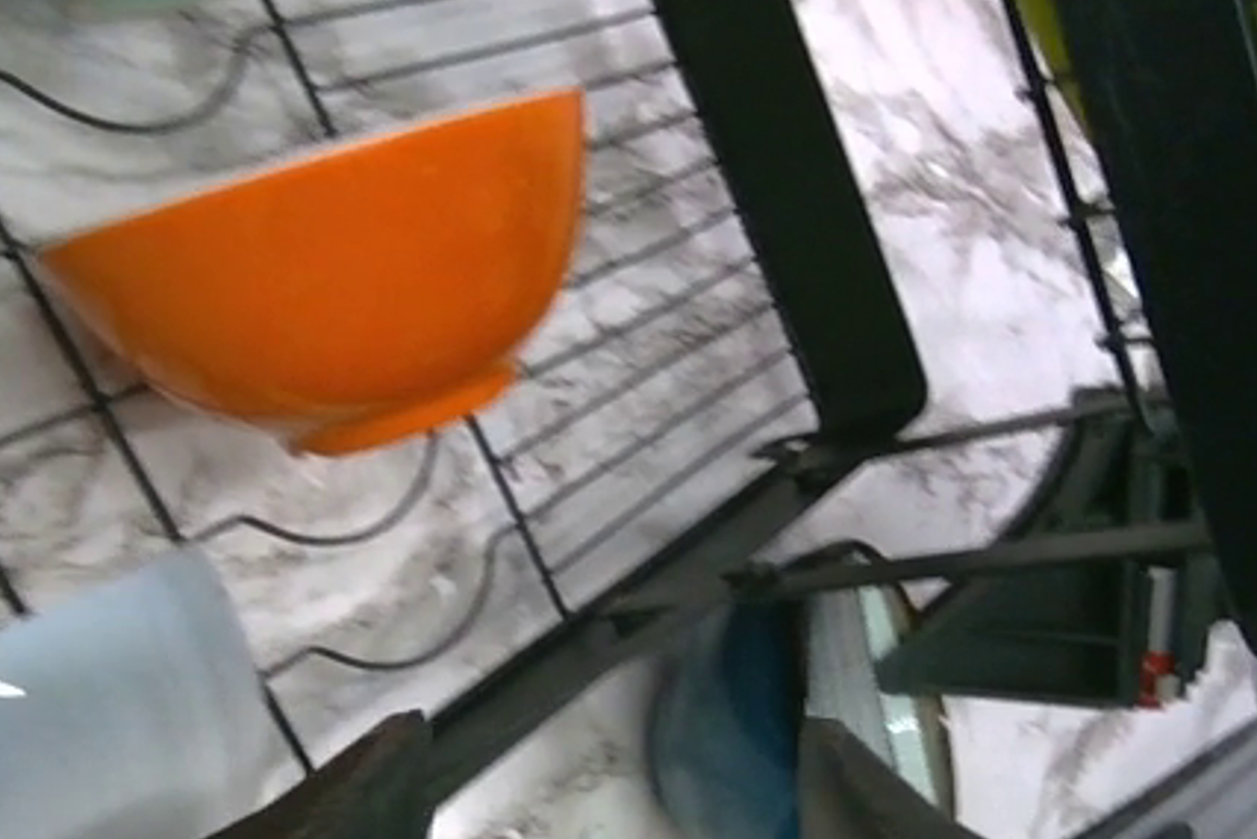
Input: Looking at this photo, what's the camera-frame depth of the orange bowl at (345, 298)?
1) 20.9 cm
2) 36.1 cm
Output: 1) 20.9 cm
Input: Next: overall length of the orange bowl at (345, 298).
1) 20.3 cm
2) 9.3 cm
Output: 2) 9.3 cm
